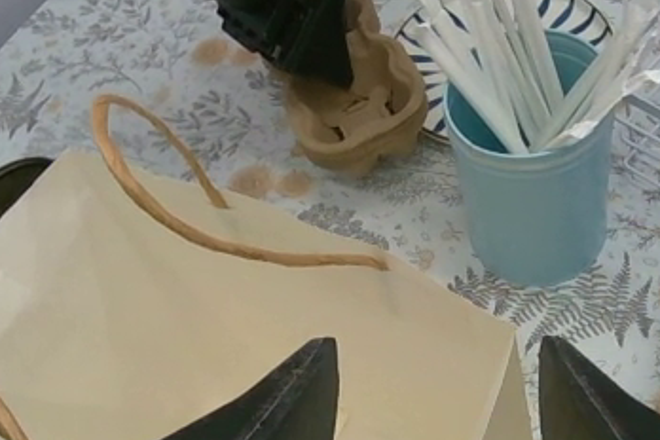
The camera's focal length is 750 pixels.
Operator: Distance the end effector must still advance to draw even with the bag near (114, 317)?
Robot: 12.8 centimetres
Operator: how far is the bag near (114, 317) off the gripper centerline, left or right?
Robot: left by 15.8 centimetres
